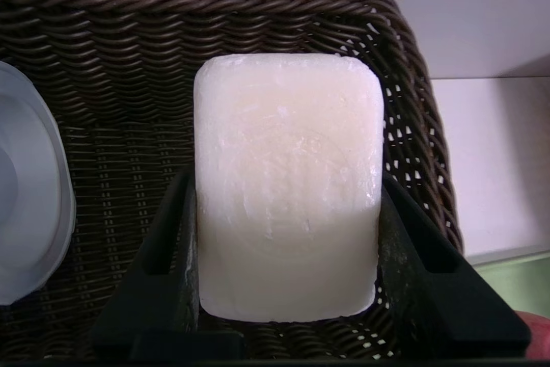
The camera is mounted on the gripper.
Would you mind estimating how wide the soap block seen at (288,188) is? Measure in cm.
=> 6 cm.
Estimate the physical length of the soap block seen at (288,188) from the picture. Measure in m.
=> 0.09 m.
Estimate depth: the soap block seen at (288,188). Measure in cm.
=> 11 cm.
